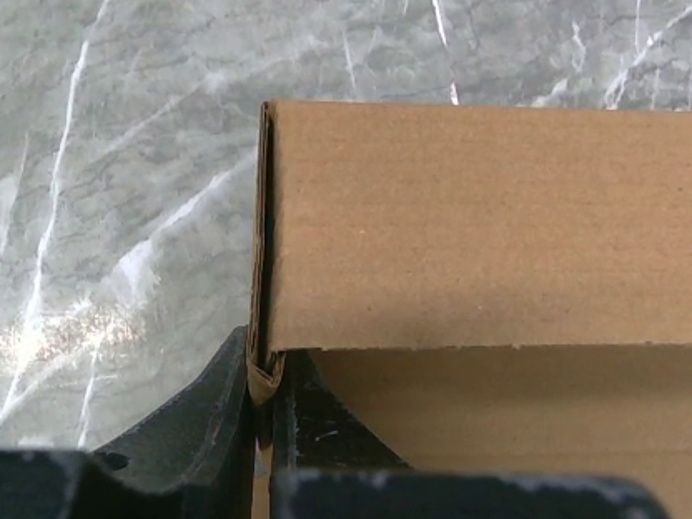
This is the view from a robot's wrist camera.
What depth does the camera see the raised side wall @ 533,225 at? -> 0.128 meters
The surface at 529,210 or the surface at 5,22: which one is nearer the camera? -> The surface at 529,210
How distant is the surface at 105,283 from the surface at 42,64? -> 0.072 meters
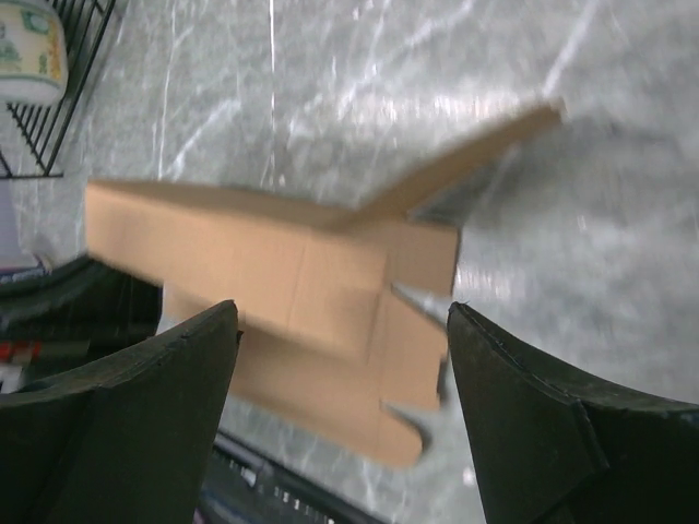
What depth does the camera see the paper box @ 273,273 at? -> 0.200 meters
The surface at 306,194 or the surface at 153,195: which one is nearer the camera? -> The surface at 153,195
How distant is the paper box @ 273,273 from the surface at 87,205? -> 0.158 meters
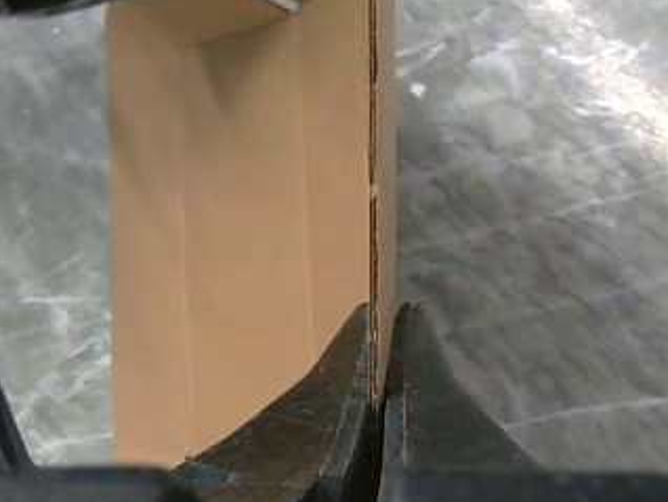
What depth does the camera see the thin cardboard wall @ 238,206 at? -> 0.280 meters
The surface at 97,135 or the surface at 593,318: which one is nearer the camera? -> The surface at 593,318
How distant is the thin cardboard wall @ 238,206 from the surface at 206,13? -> 0.070 meters
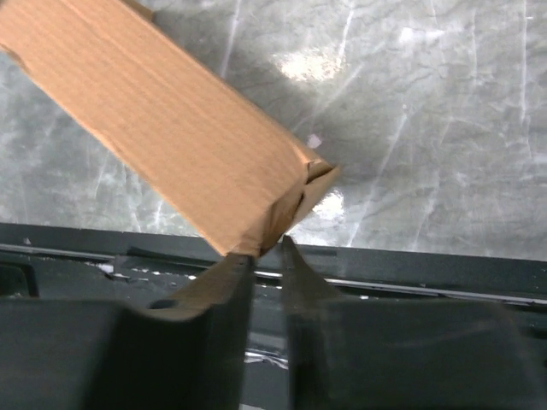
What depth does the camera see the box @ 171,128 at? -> 0.157 meters
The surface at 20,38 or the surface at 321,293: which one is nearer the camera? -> The surface at 321,293
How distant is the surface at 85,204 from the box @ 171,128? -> 0.210 meters
